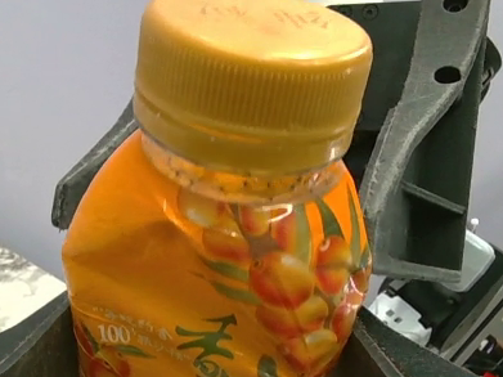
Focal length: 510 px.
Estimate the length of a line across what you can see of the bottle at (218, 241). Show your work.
Actual span ≈ 6.1 cm
Endpoints: (86, 195), (364, 293)
Span in the image = sqrt((364 - 86)^2 + (293 - 195)^2) = 295 px
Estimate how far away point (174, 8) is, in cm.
8.7
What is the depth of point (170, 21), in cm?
8.3
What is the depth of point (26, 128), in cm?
72.7
